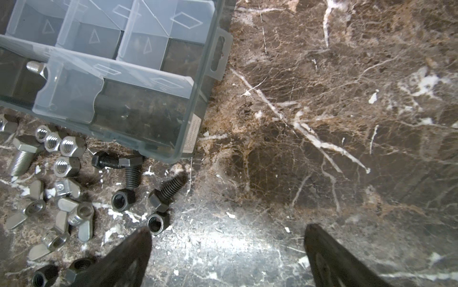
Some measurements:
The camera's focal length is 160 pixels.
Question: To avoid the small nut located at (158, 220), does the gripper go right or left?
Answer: right

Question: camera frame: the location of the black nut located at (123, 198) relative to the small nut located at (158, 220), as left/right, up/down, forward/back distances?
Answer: 1.8 in to the left, 0.7 in up, 0.4 in forward

